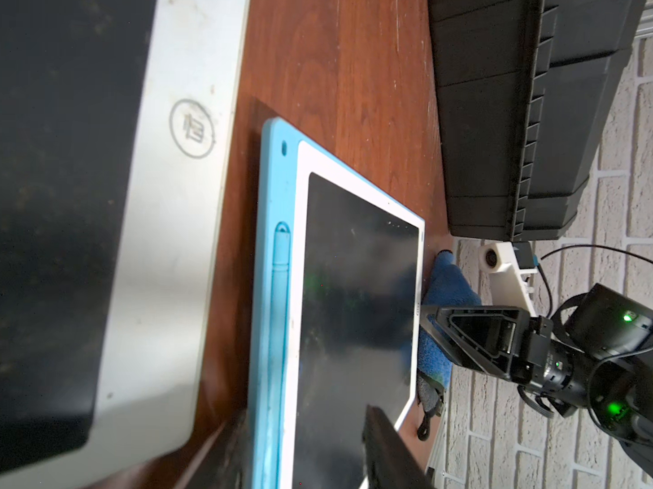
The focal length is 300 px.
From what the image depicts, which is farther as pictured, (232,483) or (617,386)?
(617,386)

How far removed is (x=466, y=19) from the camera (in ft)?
1.046

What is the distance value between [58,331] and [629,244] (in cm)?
79.3

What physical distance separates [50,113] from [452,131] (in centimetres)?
44.5

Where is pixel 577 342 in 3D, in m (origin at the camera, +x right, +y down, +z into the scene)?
(0.270, 0.099, 0.340)

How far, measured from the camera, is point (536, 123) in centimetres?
37.2

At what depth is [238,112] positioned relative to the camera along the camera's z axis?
0.093 m

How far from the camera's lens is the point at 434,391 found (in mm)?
384

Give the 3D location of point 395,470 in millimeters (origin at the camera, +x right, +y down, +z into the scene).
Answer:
(15, 48, 69)

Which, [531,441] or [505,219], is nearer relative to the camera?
[505,219]

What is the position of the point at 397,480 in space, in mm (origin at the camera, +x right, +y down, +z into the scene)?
(15, 48, 66)

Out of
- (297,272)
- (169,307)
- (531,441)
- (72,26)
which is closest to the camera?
(72,26)

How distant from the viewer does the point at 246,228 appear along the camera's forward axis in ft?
0.323

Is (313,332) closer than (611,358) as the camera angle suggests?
Yes

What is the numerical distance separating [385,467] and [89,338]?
7.2 centimetres

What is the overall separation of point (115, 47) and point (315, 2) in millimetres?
99

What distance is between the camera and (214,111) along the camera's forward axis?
0.274 feet

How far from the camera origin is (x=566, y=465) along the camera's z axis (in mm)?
612

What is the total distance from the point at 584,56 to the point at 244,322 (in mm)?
408

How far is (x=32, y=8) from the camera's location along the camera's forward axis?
4.9cm

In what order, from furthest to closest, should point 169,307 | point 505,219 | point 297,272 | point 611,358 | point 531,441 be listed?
point 531,441
point 505,219
point 611,358
point 297,272
point 169,307

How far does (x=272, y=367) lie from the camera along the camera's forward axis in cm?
10.2

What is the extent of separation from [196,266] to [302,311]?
0.050m
